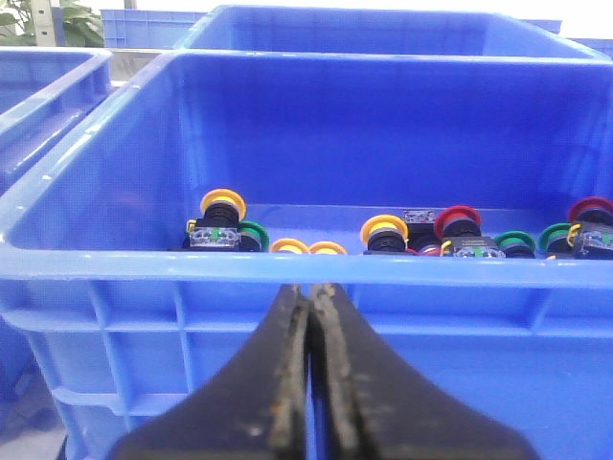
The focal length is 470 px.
Tell me the distance between the camera and the spot at (x=288, y=265). Answer in a sentence.
=> Along the camera's viewing axis, the spot at (x=288, y=265) is 172 mm out.
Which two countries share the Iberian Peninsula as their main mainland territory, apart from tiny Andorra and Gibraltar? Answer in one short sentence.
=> Spain and Portugal share most of the Iberian Peninsula.
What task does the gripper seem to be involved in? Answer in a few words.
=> Picking or placing parts in a bin
The spot at (x=453, y=217) to the spot at (x=288, y=265), how far? Answer in a sentence.
=> A straight line from the spot at (x=453, y=217) to the spot at (x=288, y=265) would be 273 mm long.
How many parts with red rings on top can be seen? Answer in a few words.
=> Two of them
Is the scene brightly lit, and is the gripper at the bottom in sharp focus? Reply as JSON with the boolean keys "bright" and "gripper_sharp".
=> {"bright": true, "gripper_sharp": false}
what is distance between the spot at (x=25, y=418) and the buttons at (x=383, y=233)
Answer in a sentence.
=> The segment joining the spot at (x=25, y=418) and the buttons at (x=383, y=233) has a length of 267 mm.
